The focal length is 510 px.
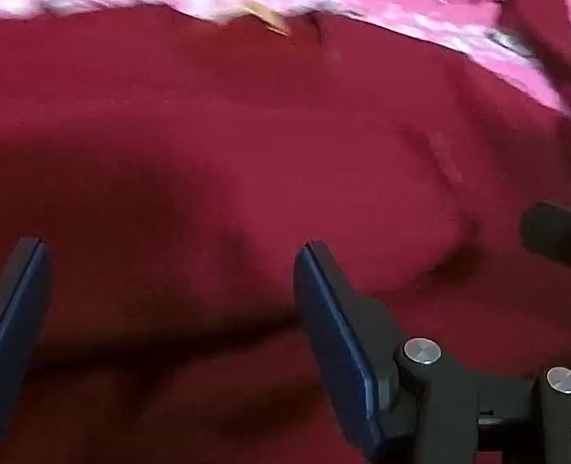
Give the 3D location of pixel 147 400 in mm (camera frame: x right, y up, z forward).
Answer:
(-39, -53, 148)

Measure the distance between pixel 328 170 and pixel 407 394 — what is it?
14.5 centimetres

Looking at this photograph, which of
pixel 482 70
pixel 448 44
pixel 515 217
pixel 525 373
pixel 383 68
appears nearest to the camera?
pixel 525 373

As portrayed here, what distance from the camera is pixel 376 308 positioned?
0.333 ft

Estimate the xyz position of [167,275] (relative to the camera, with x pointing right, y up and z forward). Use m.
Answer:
(-0.038, -0.015, 0.163)

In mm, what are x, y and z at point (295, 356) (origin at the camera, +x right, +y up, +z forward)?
(4, -43, 171)

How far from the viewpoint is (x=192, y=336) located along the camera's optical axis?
16.1 cm

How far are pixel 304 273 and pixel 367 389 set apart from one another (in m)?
0.040

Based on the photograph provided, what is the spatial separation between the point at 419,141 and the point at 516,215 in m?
0.068

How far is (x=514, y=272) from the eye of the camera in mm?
229

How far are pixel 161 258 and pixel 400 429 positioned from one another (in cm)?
11.0

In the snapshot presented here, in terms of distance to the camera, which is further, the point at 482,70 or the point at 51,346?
the point at 482,70

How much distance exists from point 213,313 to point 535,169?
22.6 centimetres

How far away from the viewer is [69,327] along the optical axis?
0.143 metres

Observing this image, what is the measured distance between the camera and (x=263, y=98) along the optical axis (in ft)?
0.826

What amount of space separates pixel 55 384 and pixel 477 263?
0.601 ft

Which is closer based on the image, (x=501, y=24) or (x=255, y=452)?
(x=255, y=452)

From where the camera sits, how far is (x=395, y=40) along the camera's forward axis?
0.326m

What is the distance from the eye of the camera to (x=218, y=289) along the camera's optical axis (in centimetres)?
16.9

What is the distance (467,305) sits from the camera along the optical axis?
0.213 metres

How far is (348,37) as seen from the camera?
0.310 metres

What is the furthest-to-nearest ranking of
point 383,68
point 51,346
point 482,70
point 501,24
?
point 501,24 > point 482,70 > point 383,68 > point 51,346
